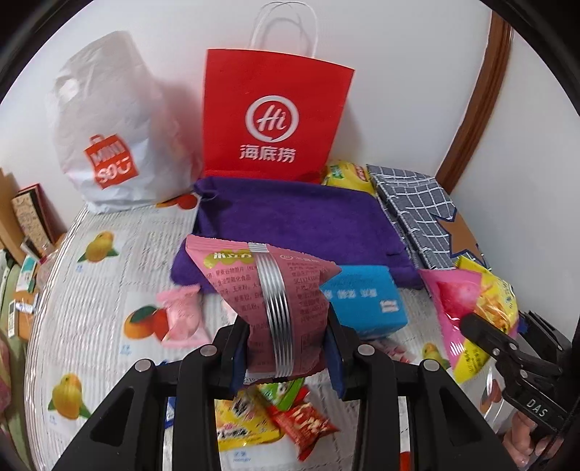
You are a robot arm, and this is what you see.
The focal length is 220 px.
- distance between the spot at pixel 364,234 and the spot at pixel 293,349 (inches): 13.6
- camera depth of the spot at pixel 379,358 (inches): 2.8
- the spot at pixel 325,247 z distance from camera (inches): 13.9
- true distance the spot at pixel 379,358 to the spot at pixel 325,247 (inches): 11.3
